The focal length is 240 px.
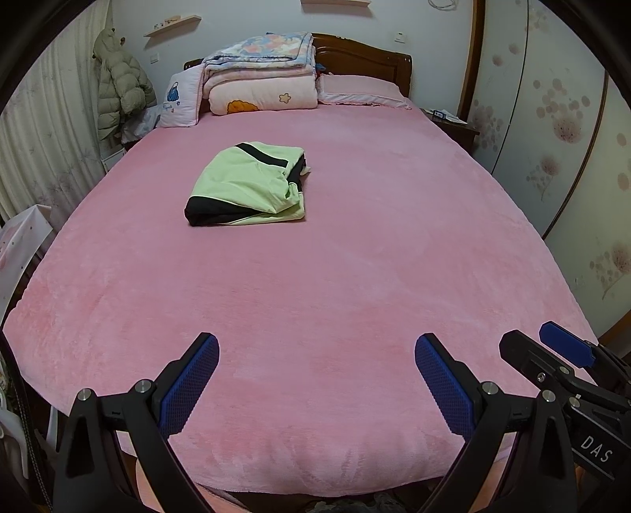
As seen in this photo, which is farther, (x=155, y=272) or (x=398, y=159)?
(x=398, y=159)

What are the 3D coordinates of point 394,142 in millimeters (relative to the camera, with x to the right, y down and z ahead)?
(320, -502, 848)

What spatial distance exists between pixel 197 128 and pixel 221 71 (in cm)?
36.7

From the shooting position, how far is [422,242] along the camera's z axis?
18.77 inches

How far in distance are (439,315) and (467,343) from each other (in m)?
0.071

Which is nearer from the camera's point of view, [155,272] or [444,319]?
[444,319]

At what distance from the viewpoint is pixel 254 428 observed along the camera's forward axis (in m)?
0.257

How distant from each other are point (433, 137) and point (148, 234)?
3.989 feet

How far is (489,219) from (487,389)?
669mm

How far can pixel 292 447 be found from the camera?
0.243 meters

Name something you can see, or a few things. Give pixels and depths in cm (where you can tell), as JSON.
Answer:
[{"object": "wardrobe", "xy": [552, 118]}, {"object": "nightstand", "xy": [454, 126], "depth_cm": 133.1}, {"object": "pink bed", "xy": [316, 276], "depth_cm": 41.7}, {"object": "pink pillow", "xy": [359, 91], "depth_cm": 123.6}, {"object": "puffer jacket", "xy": [118, 87]}, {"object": "wooden headboard", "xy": [367, 55]}]

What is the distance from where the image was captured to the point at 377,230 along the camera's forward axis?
1.634 feet

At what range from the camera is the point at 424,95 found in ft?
4.854

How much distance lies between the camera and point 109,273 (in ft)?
1.338

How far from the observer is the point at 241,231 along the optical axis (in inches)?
19.27

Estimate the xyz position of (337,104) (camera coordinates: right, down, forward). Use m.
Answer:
(0.139, -1.000, 1.243)

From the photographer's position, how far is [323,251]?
1.498ft

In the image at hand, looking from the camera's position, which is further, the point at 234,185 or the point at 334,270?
the point at 234,185
